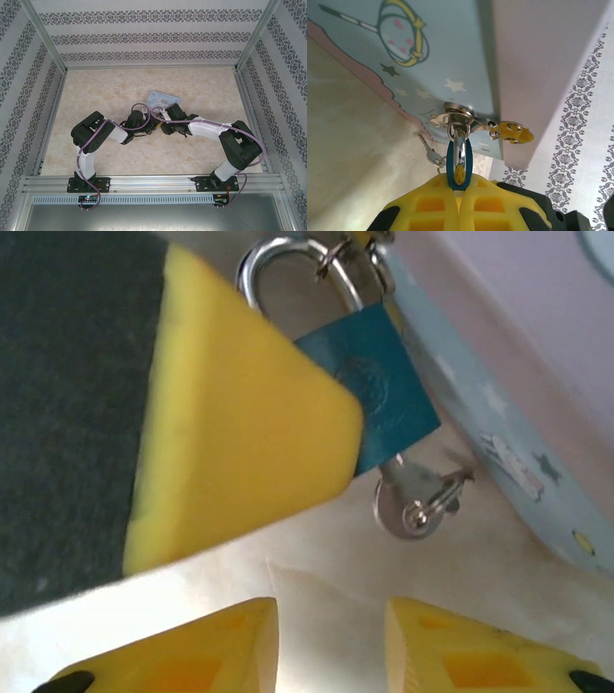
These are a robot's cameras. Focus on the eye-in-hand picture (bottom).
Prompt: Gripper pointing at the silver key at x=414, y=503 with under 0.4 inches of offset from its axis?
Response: no

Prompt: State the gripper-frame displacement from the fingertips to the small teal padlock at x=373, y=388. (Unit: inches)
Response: 0.3 inches to the right, 1.8 inches up, 0.3 inches forward

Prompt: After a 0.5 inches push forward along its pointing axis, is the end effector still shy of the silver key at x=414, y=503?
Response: yes

